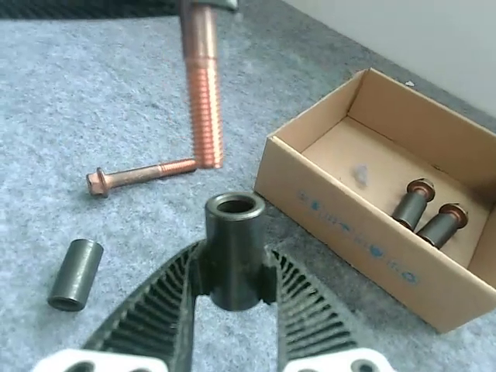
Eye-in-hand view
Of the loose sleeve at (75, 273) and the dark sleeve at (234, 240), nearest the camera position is the dark sleeve.
